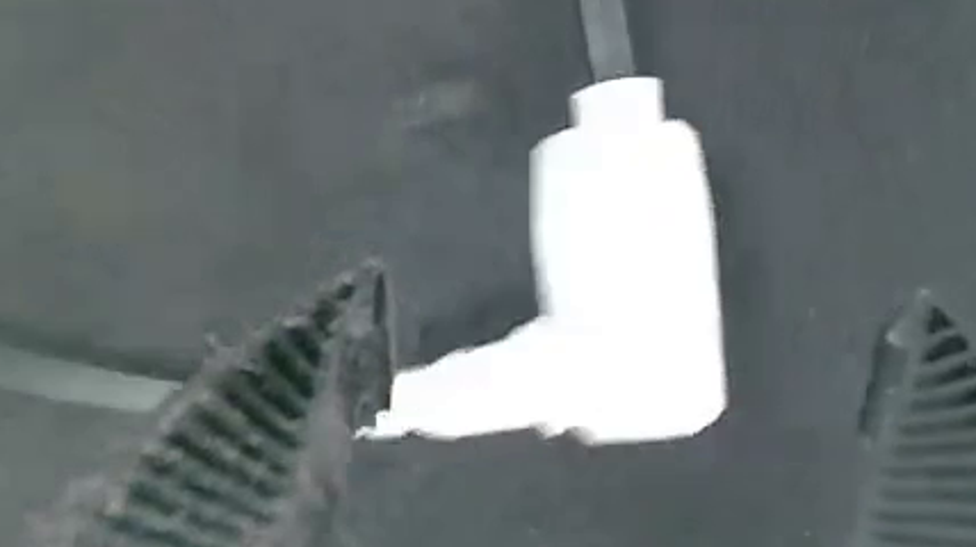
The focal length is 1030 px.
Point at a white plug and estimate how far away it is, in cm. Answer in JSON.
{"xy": [621, 363], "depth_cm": 17.8}
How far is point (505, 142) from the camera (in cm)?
18.1
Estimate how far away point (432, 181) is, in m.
0.179
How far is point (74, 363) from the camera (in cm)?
17.2
